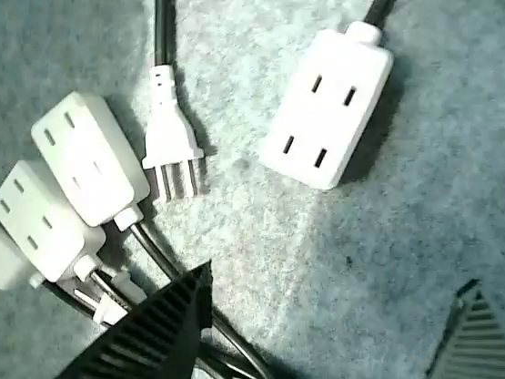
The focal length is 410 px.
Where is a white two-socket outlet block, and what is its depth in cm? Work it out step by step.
Pixel: (80, 138)
Opposite edges: (59, 103), (129, 224)
Span in the image = √((129 - 59)² + (224 - 103)²) = 140 px
Real span ≈ 5.5 cm
Distance = focal length · real span / span in the image = 410 · 5.5 / 140 = 16.1 cm
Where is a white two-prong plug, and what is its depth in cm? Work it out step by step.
Pixel: (171, 141)
Opposite edges: (147, 131), (194, 135)
Span in the image = √((194 - 147)² + (135 - 131)²) = 47 px
Real span ≈ 1.9 cm
Distance = focal length · real span / span in the image = 410 · 1.9 / 47 = 16.6 cm
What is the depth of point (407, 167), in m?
0.15
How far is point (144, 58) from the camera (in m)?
0.17
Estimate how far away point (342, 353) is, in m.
0.17
